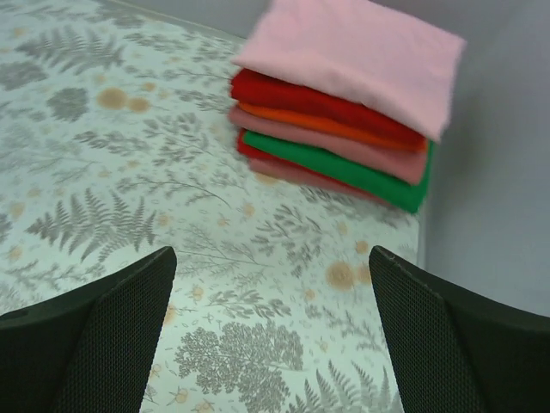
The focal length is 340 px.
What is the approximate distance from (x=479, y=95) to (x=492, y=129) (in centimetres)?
8.3

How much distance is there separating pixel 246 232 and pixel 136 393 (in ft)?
1.184

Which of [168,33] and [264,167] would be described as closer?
[264,167]

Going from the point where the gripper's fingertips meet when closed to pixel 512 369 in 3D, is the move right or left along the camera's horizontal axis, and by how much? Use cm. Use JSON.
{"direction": "right", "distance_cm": 4.3}

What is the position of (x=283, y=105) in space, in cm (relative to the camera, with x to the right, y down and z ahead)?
(0.9, -12.6, 40.6)

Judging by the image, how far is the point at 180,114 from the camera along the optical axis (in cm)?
51.7

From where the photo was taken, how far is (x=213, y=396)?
38.9 centimetres

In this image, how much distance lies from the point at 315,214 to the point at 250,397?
0.252 meters

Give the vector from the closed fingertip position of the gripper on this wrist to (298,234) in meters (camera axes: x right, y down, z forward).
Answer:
(0.034, 0.015, 0.329)

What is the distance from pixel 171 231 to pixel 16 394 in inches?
15.72

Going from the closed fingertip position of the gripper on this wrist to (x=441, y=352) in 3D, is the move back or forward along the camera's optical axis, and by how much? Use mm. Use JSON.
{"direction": "back", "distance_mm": 65}

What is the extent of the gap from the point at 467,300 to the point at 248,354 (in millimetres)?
368

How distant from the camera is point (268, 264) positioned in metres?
0.455

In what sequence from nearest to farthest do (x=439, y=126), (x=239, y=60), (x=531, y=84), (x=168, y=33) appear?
(x=439, y=126) → (x=239, y=60) → (x=531, y=84) → (x=168, y=33)

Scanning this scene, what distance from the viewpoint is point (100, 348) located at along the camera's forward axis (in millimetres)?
85

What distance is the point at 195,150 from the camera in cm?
50.0

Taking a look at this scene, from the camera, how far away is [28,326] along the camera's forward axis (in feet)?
0.207

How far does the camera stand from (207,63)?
562mm

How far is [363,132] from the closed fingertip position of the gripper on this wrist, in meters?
0.300

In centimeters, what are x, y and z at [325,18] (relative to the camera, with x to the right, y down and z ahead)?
(6.3, -24.2, 42.4)

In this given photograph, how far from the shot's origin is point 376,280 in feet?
0.454

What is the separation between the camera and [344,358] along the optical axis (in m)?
0.427

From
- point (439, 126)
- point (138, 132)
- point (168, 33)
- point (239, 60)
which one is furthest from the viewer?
point (168, 33)

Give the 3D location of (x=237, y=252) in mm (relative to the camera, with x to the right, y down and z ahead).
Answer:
(-51, 57, 455)

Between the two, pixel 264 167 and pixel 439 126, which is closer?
pixel 439 126

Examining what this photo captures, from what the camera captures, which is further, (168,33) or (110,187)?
(168,33)

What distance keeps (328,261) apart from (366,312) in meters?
0.085
